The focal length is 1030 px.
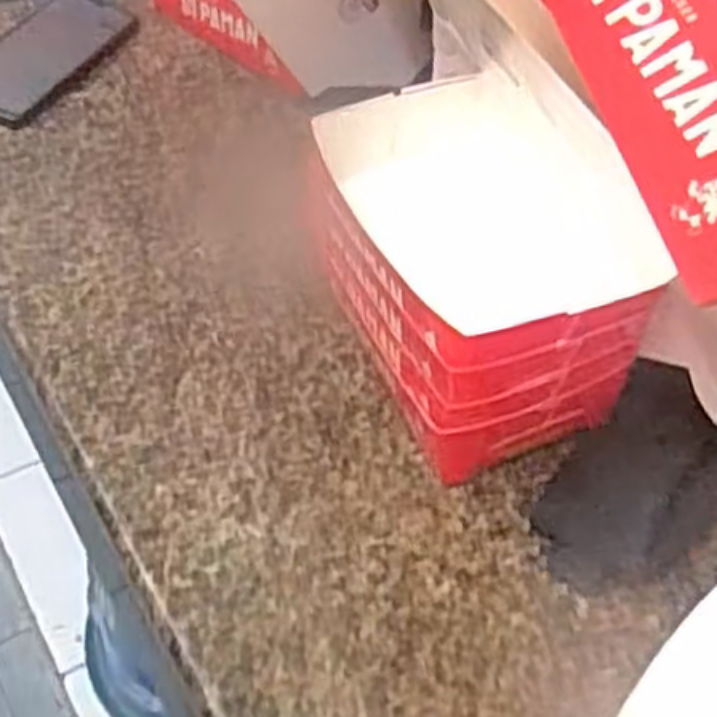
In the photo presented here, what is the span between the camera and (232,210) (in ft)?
2.312

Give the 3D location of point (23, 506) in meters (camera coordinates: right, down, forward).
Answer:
(-0.482, 0.210, 1.468)

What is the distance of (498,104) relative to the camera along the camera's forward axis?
62.7cm

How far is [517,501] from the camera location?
0.590m

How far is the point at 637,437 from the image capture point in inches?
23.59

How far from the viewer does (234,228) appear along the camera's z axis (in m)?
0.695

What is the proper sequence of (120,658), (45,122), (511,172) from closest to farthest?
(511,172), (45,122), (120,658)

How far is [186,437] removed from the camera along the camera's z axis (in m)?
0.584

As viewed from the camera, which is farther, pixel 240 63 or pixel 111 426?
pixel 240 63

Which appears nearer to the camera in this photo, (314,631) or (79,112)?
(314,631)

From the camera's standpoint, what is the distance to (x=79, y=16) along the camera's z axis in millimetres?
820

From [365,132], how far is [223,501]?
0.762 feet

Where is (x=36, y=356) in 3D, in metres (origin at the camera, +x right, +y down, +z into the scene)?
(-0.193, -0.002, 0.603)

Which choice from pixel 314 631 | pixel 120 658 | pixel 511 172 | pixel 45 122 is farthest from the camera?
pixel 120 658

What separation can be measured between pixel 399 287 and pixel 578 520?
6.44 inches

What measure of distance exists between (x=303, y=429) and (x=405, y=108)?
0.659 ft

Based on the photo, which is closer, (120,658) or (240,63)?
(240,63)

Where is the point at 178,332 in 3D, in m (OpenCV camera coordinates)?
(-0.113, -0.017, 0.633)

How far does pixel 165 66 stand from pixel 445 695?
53.4cm

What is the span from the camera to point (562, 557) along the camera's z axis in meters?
0.568

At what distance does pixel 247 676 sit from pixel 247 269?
26.8 cm

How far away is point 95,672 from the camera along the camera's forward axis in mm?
1279

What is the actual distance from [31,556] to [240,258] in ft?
2.988
